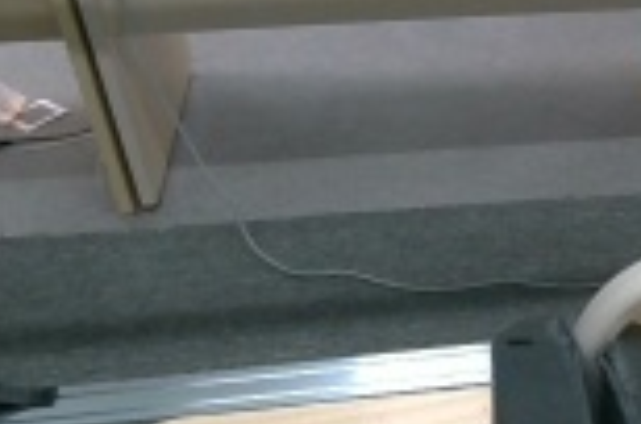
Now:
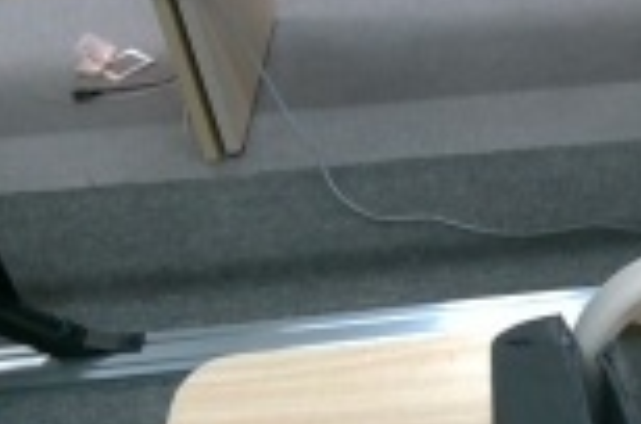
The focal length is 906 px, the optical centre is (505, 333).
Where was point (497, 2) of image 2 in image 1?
[411, 63]
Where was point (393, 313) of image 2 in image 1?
[310, 367]
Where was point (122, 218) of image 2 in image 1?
[33, 270]
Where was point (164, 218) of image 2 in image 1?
[76, 271]
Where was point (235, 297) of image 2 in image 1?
[150, 350]
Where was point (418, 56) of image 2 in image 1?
[334, 113]
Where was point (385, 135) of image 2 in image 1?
[301, 190]
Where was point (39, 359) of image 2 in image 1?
out of view
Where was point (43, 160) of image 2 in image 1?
out of view
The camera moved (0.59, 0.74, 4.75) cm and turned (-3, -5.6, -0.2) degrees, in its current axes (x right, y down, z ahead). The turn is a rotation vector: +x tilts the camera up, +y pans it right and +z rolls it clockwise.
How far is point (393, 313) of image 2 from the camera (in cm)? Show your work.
Same point in image 1: (310, 367)
Lens distortion: small
Corrected for the turn = (310, 367) rotated by (3, 5.6, 0.2) degrees = (401, 319)
Shift in x = 401 - 393 = 8 px, too small to triangulate
Depth: about 133.5 cm
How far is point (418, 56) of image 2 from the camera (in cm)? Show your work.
Same point in image 1: (334, 113)
Lens distortion: small
Corrected for the turn = (334, 113) rotated by (3, 5.6, 0.2) degrees = (423, 65)
Shift in y = 65 - 56 = 9 px, too small to triangulate
Depth: about 185.8 cm
